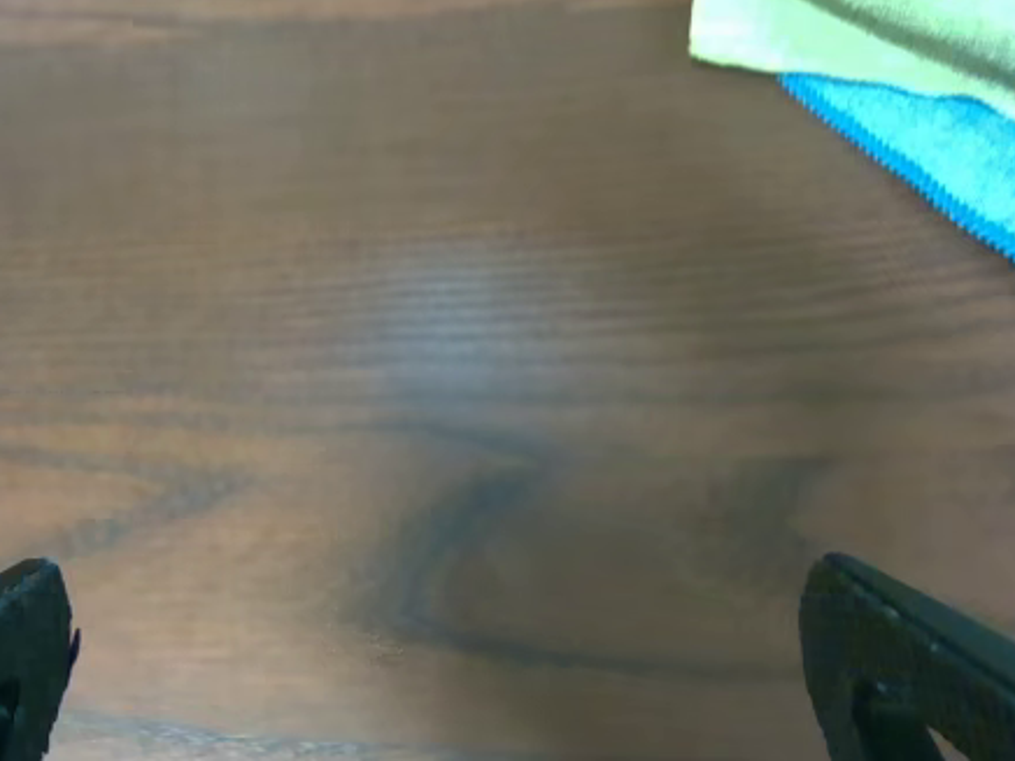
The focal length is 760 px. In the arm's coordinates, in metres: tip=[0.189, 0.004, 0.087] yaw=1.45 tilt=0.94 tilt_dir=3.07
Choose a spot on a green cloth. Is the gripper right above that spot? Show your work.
Green cloth: at (1013, 15)
Spot straight below the gripper: (451, 682)
Gap right in the picture: about 0.165 m
Gap up in the picture: about 0.172 m
Picture right, in the arm's axes = (cos(yaw), sin(yaw)) = (cos(1.45), sin(1.45)) = (0.121, 0.993)
Picture up, in the arm's axes = (-sin(yaw), cos(yaw)) = (-0.993, 0.121)
Move = gap right * picture right + gap up * picture up = 0.165 * (0.121, 0.993) + 0.172 * (-0.993, 0.121) = (-0.151, 0.185) m
Goal = tip + move = (0.189, 0.004) + (-0.151, 0.185) = (0.038, 0.189) m
Distance to move = sqrt((-0.151)^2 + 0.185^2) = 0.239 m
Lined up (within 0.02 m)? 0.239 >= 0.02, so no
